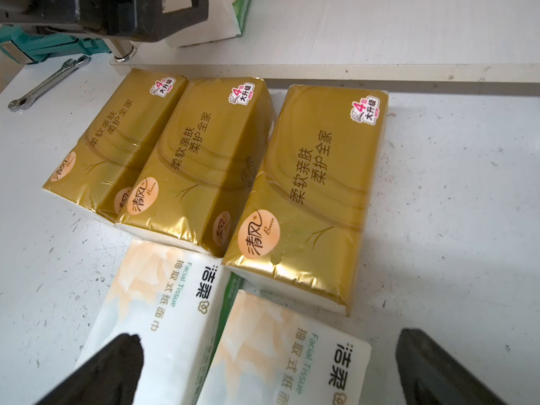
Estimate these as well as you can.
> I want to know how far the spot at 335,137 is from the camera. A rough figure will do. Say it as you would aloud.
one hundred ninety-seven millimetres
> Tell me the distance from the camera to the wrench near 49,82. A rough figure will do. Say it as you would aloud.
four hundred fifty-three millimetres
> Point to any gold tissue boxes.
197,162
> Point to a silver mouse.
not in the image
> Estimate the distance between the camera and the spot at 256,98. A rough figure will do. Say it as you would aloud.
two hundred thirty-seven millimetres
